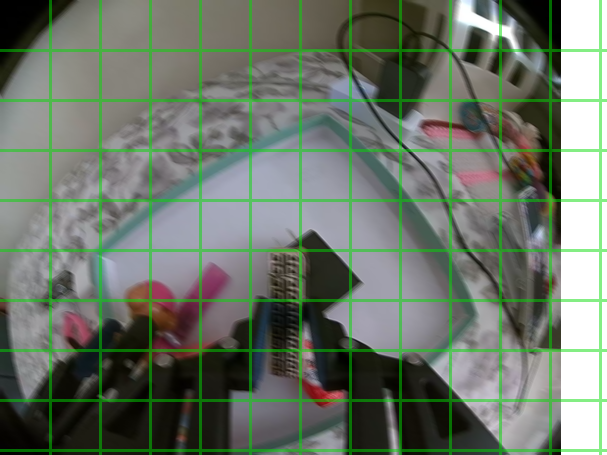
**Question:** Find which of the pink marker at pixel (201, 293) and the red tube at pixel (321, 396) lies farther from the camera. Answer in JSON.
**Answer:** {"answer": "pink marker"}

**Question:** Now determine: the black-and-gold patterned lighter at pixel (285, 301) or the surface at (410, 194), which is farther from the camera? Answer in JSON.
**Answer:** {"answer": "surface at (410, 194)"}

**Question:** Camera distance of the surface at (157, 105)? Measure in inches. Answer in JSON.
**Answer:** {"answer_in": 11.4}

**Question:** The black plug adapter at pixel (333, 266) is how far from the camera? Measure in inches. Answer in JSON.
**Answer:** {"answer_in": 5.5}

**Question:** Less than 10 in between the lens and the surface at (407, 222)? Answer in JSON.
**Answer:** {"answer": true}

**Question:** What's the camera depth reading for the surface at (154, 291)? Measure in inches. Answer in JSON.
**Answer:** {"answer_in": 5.0}

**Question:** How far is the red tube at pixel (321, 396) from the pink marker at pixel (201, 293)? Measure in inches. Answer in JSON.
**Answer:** {"answer_in": 4.7}

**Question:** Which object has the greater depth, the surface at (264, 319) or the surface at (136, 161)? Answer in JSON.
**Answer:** {"answer": "surface at (136, 161)"}

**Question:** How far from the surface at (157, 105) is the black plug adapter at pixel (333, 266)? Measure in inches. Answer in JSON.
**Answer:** {"answer_in": 16.4}

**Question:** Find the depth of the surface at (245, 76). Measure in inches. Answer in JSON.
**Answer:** {"answer_in": 11.0}

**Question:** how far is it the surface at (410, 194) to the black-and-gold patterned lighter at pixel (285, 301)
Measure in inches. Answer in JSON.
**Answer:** {"answer_in": 6.3}

